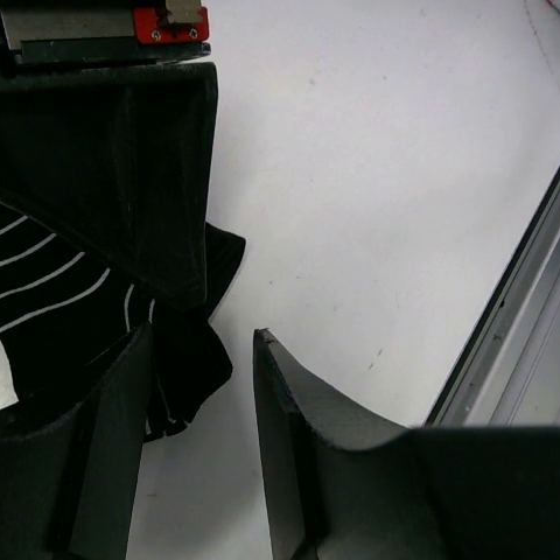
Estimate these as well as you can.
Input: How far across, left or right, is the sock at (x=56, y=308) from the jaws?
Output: Left: 5.3 cm.
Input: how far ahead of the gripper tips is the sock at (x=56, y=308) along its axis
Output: Approximately 1.5 cm.
